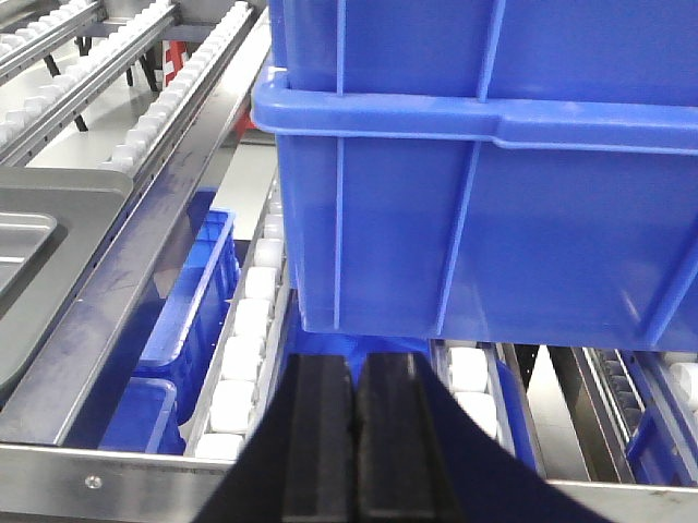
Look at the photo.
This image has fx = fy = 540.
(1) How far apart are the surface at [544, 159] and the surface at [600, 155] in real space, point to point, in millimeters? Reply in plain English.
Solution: The 3D distance between the surface at [544, 159] and the surface at [600, 155] comes to 28 millimetres.
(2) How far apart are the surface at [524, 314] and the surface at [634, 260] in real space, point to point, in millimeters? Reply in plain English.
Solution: The 3D distance between the surface at [524, 314] and the surface at [634, 260] comes to 72 millimetres.
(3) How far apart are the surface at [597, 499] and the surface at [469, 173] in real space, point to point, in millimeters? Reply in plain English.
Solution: The 3D distance between the surface at [597, 499] and the surface at [469, 173] comes to 213 millimetres.
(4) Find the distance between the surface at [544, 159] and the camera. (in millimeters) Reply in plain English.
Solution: In camera coordinates, the surface at [544, 159] has a depth of 264 millimetres.
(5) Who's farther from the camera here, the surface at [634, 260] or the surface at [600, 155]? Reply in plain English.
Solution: Between the surface at [634, 260] and the surface at [600, 155], the object deeper in the scene is the surface at [634, 260].
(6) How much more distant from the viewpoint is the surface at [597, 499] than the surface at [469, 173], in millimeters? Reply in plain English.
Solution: Depth-wise, the surface at [597, 499] exceeds the surface at [469, 173] by 50 millimetres.
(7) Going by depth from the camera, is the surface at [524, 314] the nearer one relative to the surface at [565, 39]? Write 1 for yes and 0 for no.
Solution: 0
